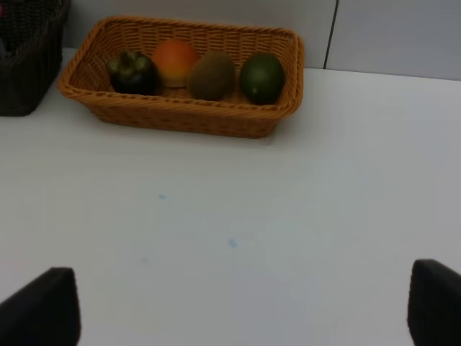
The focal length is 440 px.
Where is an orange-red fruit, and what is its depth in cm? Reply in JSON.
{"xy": [175, 57], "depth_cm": 60.4}
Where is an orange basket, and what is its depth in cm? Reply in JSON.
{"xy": [168, 111], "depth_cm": 52.3}
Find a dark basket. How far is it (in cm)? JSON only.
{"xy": [31, 23], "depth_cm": 68.1}
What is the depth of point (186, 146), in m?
0.562
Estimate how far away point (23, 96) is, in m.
0.569
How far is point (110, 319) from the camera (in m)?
0.403
